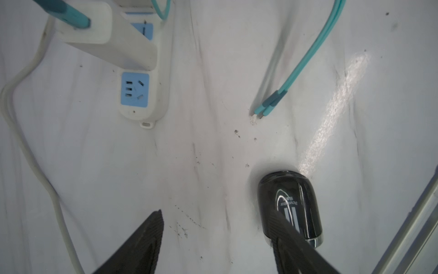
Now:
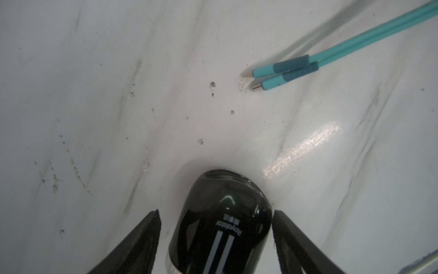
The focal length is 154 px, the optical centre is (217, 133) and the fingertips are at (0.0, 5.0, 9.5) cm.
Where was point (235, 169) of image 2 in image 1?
[276, 169]
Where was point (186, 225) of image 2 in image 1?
[266, 215]
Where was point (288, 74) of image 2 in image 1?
[273, 103]
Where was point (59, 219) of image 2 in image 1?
[196, 251]
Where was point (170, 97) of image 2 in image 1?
[218, 152]
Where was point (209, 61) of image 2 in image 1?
[227, 121]
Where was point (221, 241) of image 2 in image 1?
[289, 213]
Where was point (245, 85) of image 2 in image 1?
[253, 120]
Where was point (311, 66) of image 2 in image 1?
[281, 94]
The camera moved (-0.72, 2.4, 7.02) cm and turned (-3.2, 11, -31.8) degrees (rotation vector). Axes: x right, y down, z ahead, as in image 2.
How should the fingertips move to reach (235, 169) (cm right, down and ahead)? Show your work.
Match in image 1: (276, 169)
Lens distortion: small, but non-square pixels can throw off triangulation
Estimated depth: about 11.6 cm
Right of the camera = (x - centre x) * depth / focal length = (235 - 217) * 11.6 / 154 = 1.4 cm
Down from the camera = (y - centre y) * depth / focal length = (169 - 133) * 11.6 / 154 = 2.7 cm
From the fingertips = (right, down, depth) - fingertips = (1.4, 2.7, 11.6) - (0.0, 5.0, 9.5) = (1.4, -2.3, 2.1) cm
Between the fingers? no
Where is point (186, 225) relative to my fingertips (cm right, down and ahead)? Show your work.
Match in image 1: (266, 215)
Lens distortion: small, but non-square pixels can throw off triangulation
Estimated depth: about 9.2 cm
Right of the camera: about -1.8 cm
Down from the camera: about 5.1 cm
From the fingertips = (right, down, depth) - fingertips = (-1.8, 5.1, 9.2) - (0.0, 5.0, 9.5) = (-1.8, 0.1, -0.3) cm
Between the fingers? yes
